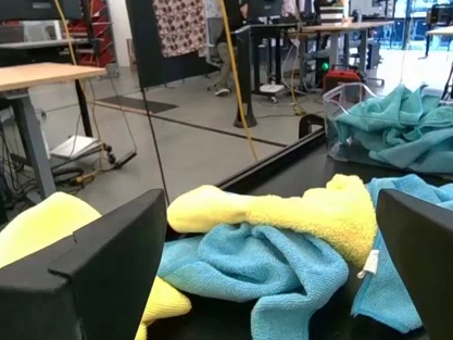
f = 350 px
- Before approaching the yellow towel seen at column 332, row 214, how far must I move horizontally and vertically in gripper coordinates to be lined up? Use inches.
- You'd move 2.9in to the right and 4.4in down.
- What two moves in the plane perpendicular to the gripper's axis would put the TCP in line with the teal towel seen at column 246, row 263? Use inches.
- Move 0.2in to the left and 5.7in down.
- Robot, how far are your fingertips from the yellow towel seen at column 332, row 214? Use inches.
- The yellow towel seen at column 332, row 214 is 9.0in away.
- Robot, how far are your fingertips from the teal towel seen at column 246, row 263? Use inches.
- The teal towel seen at column 246, row 263 is 8.4in away.
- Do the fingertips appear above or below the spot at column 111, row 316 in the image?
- In the image, the fingertips are above the spot at column 111, row 316.
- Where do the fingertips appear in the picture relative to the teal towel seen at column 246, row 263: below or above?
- The fingertips appear above the teal towel seen at column 246, row 263 in the picture.
